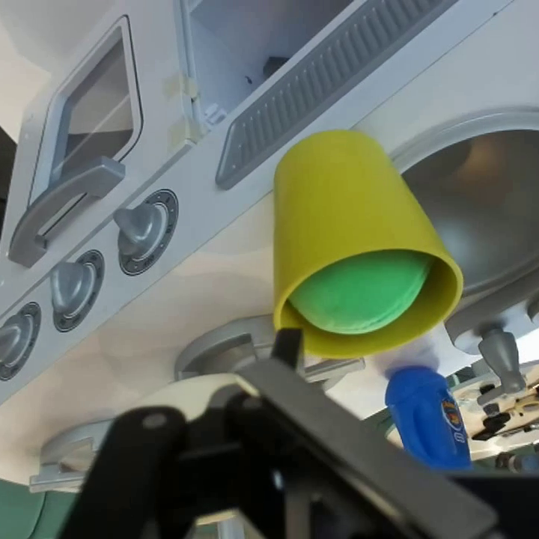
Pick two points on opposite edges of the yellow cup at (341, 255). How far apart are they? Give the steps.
Actual span ~ 9.8 cm
Edge pixels: (281, 160), (397, 345)
Apparent span = sqrt((397 - 281)**2 + (345 - 160)**2) = 218 px
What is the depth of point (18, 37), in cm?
59.7
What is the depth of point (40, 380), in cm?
35.7
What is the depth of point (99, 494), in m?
0.082
